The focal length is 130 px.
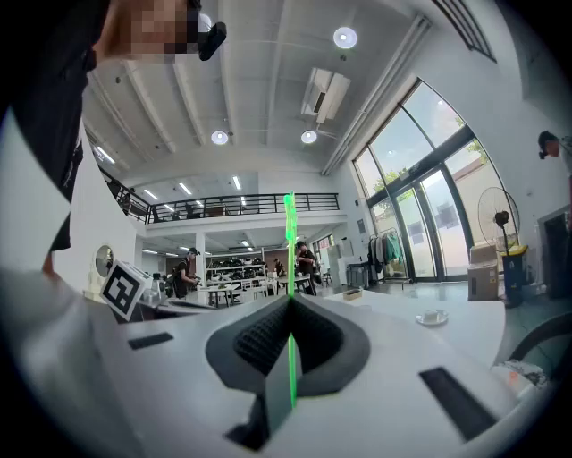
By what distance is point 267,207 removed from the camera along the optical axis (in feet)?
16.343

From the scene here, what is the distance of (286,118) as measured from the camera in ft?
14.129

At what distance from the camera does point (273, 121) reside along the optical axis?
4365 millimetres

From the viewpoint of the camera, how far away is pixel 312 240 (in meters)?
8.012

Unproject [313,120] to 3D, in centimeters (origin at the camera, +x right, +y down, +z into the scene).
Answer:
(85.9, -409.3, 436.2)

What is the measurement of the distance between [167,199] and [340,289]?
430.40 inches

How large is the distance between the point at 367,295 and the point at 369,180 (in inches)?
174.92

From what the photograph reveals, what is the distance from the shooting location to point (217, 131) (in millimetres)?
3333

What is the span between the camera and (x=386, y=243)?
9.886 ft

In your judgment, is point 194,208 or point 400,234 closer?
point 400,234

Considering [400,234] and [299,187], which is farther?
[299,187]

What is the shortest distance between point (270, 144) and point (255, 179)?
6.135 ft

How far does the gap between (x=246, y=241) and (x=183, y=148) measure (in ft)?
18.126

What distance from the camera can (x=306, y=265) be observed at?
3262mm

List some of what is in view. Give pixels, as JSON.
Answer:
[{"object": "thin green shaft", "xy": [290, 267]}]

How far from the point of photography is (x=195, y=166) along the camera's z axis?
4884mm

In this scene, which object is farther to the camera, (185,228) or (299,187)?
(299,187)

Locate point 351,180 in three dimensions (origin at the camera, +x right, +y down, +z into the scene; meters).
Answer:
(2.271, -1.735, 4.643)
